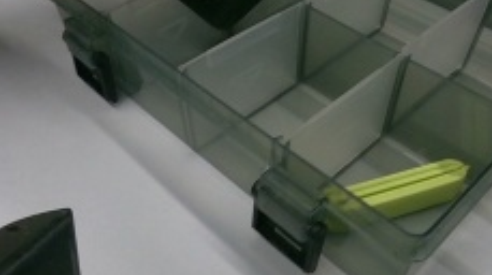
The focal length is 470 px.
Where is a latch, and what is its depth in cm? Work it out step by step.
Location: (291, 213)
Endpoints: (253, 189), (323, 242)
Apparent span = √((323 - 253)² + (242 - 189)²) = 88 px
True span ≈ 2.7 cm
Depth = focal length × true span / apparent span = 470 × 2.7 / 88 = 14.4 cm
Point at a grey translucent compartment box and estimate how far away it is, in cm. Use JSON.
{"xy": [415, 48], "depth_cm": 17.1}
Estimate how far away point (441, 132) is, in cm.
17.5
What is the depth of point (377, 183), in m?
0.17
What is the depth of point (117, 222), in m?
0.17
